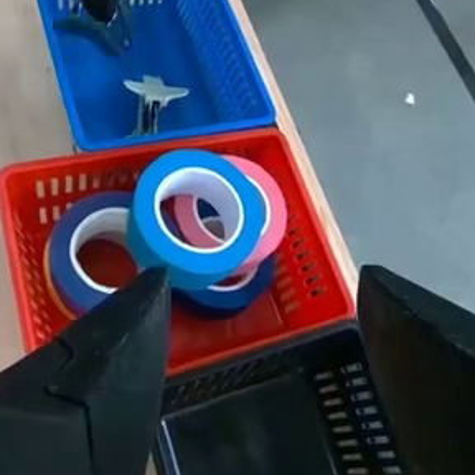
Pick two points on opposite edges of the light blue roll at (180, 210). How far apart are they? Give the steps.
Real span ≈ 5.9 cm
Endpoints: (138, 185), (249, 252)
Span in the image = √((249 - 138)² + (252 - 185)²) = 130 px
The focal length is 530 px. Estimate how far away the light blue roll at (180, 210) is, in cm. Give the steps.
Distance from the camera = focal length × real span / span in the image = 530 × 5.9 / 130 = 24.1 cm
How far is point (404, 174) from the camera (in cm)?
152.7
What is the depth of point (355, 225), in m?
1.403
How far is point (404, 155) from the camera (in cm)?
156.0
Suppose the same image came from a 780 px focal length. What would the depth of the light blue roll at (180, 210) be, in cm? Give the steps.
Distance from the camera = focal length × real span / span in the image = 780 × 5.9 / 130 = 35.4 cm
